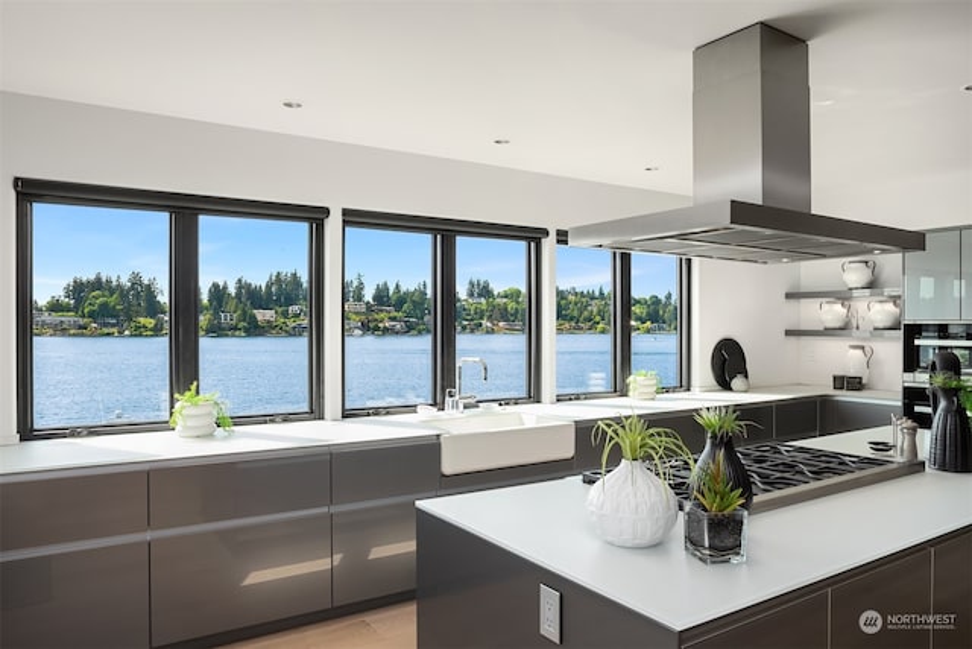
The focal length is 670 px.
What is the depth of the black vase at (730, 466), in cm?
205.1
